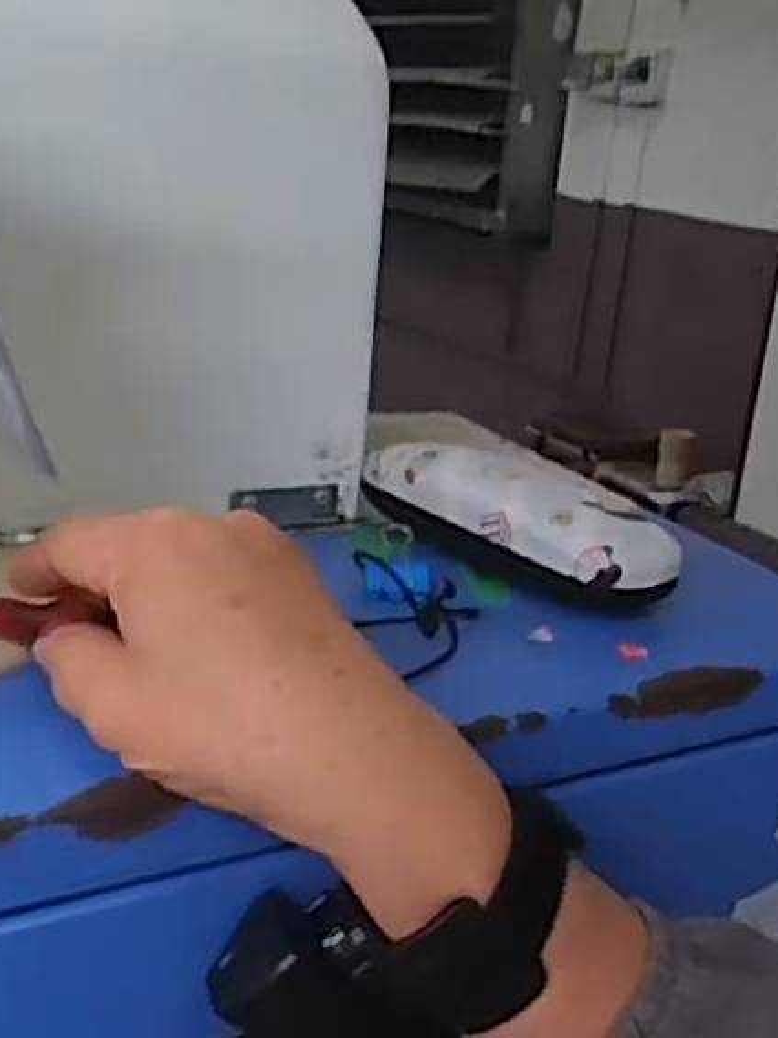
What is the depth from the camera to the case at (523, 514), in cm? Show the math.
Edges: (363, 463), (682, 574)
Real span parallel to the image plane ~ 14.4 cm
Apparent span = sqrt((682 - 363)**2 + (574 - 463)**2) = 338 px
Focal length ~ 1160 px
Distance = focal length * real span / apparent span = 1160 * 14.4 / 338 = 49.4 cm
